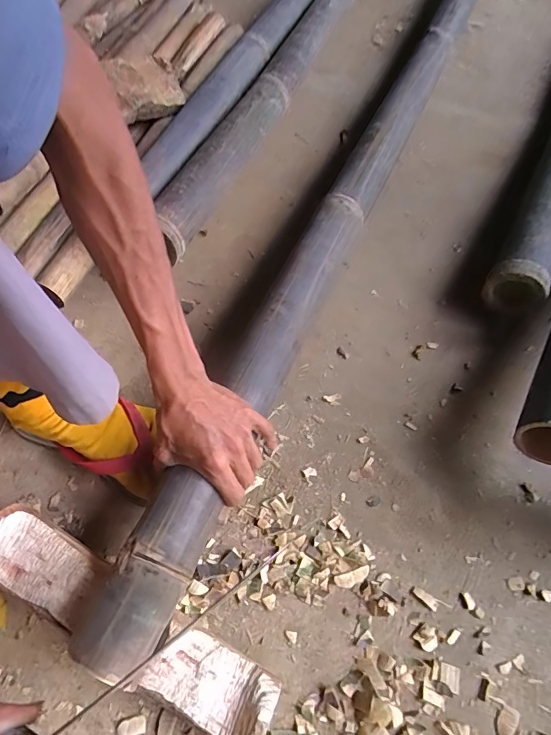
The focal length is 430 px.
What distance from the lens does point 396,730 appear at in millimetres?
366

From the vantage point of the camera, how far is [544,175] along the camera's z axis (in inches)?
24.04

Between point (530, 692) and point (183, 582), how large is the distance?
34.0 centimetres

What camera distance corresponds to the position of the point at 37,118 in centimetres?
24.7

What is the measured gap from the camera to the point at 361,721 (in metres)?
0.365

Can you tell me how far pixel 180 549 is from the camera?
0.342 meters

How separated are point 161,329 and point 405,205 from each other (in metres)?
0.499

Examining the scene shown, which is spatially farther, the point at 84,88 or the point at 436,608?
the point at 436,608

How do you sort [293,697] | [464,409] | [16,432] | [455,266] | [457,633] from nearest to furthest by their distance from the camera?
[293,697], [457,633], [16,432], [464,409], [455,266]

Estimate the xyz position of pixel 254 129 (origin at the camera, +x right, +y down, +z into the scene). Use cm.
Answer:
(-3.8, -35.9, 70.1)

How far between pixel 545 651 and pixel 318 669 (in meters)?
0.217

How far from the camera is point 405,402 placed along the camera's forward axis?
0.531m

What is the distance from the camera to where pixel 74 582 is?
35.5 cm

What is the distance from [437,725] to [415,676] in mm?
41

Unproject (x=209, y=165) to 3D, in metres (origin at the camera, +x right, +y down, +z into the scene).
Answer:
(-0.097, -0.275, 0.622)

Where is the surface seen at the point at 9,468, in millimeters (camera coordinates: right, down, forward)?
(-310, 118, 457)

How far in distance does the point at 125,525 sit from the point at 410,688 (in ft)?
1.060

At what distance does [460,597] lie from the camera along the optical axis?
1.415ft

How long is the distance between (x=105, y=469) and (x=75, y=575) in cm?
11.1

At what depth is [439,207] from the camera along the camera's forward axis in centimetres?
69.2

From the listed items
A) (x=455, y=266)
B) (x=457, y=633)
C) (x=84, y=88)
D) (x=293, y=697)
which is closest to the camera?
(x=84, y=88)

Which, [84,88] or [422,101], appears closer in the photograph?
[84,88]
